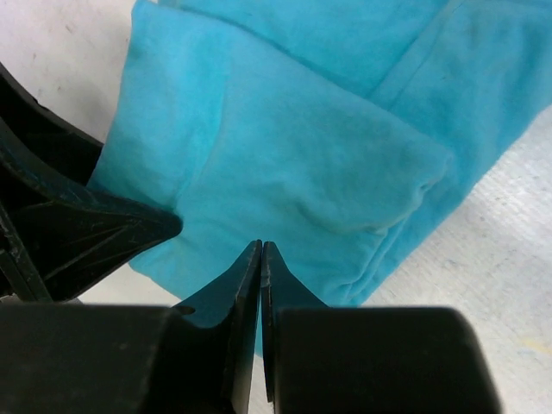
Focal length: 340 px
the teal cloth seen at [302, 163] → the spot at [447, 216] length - 8.2cm
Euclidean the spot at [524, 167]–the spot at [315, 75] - 11.4cm
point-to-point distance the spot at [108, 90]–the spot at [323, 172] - 17.3cm
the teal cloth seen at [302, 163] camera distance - 18.0cm
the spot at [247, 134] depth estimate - 18.2cm
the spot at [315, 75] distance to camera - 17.2cm
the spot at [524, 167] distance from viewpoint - 16.6cm
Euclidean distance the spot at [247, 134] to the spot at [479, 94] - 11.6cm
